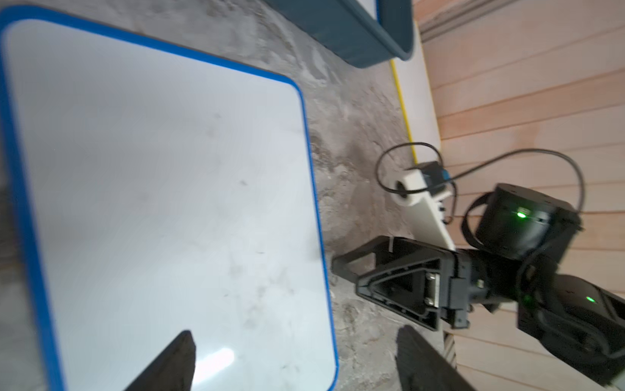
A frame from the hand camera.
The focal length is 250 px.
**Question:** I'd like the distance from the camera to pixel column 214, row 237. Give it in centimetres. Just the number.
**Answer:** 18.2

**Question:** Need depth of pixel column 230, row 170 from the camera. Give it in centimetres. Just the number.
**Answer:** 19.6

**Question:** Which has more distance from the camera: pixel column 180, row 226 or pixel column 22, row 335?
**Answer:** pixel column 180, row 226

